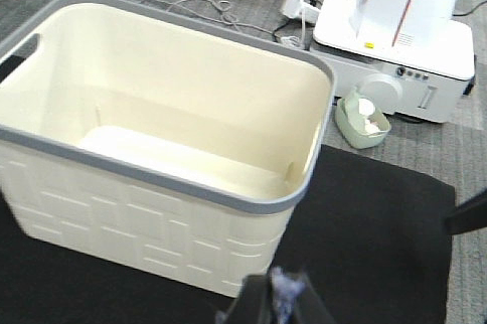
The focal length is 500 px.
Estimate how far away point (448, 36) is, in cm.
198.7
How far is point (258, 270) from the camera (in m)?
0.562
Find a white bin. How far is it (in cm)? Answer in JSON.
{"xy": [151, 142], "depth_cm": 75.7}
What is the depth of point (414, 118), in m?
2.045
